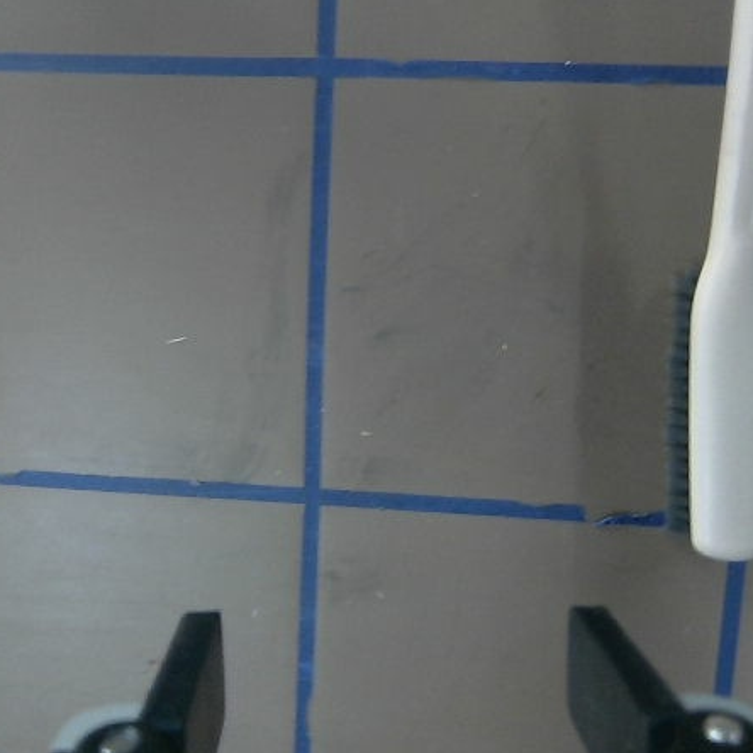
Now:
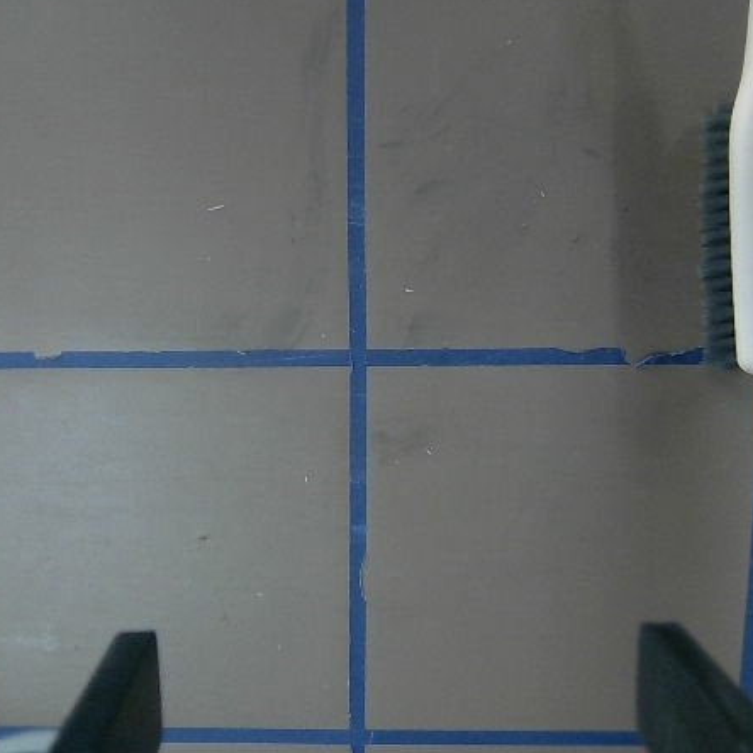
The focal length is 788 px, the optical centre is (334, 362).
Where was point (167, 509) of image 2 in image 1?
[115, 631]
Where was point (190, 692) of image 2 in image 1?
out of view
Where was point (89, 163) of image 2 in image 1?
[54, 290]
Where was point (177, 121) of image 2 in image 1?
[142, 254]
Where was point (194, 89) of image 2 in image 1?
[160, 223]
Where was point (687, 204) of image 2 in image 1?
[655, 365]
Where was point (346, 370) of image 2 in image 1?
[300, 507]
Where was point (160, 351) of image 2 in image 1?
[115, 477]
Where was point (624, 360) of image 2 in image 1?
[584, 518]
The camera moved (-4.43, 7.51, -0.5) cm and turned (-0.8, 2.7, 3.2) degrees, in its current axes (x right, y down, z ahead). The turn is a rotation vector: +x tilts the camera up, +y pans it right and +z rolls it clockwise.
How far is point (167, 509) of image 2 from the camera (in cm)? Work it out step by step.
Match in image 1: (115, 631)
Lens distortion: small
With the camera's turn undone = (115, 631) rotated by (0.8, -2.7, -3.2) degrees = (91, 635)
Shift in y = 635 - 509 = 126 px
Pixels from centre = 635 - 362 = 273 px
Depth = (focal length * move down - pixels from centre * move ahead) / shift = (788 * 7.51 - 273 * (-0.5)) / 126 = (5917.88 - (-136.5)) / 126 = 6054.38 / 126 = 48.1 cm
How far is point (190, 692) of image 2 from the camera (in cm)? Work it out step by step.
Match in image 1: out of view, so can't triangulate
Depth: about 49.5 cm
